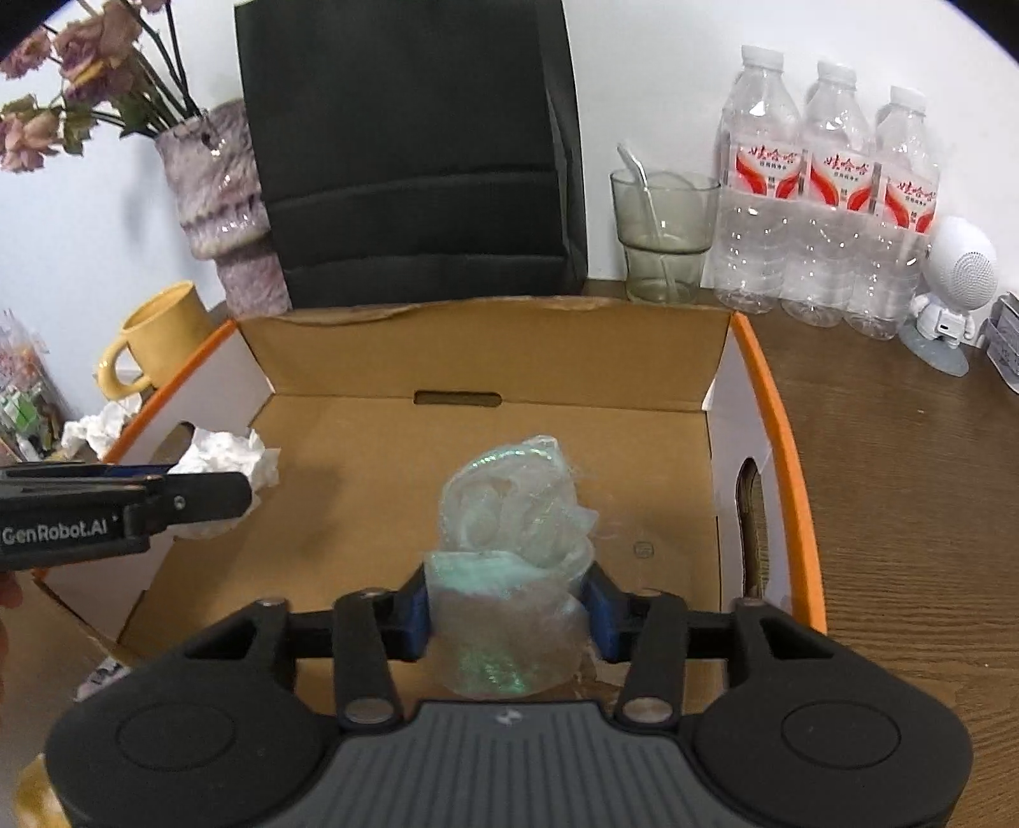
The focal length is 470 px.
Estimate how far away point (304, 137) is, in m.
0.28
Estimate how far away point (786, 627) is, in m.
0.07
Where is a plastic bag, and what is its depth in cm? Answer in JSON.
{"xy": [507, 571], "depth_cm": 11.3}
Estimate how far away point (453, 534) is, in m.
0.12
